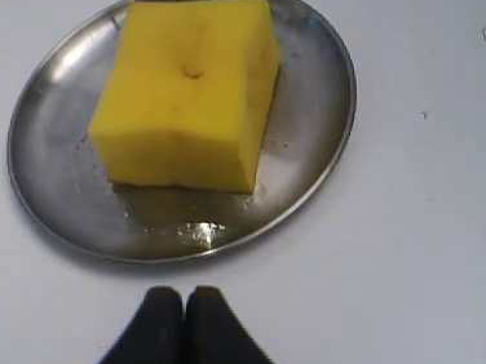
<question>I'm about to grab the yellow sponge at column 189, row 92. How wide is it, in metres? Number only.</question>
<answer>0.122</answer>
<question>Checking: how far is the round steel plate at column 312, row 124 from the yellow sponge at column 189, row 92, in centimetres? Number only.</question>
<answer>9.4</answer>
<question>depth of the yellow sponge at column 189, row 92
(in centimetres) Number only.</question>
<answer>41.4</answer>
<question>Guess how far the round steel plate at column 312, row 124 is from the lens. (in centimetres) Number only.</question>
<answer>44.7</answer>
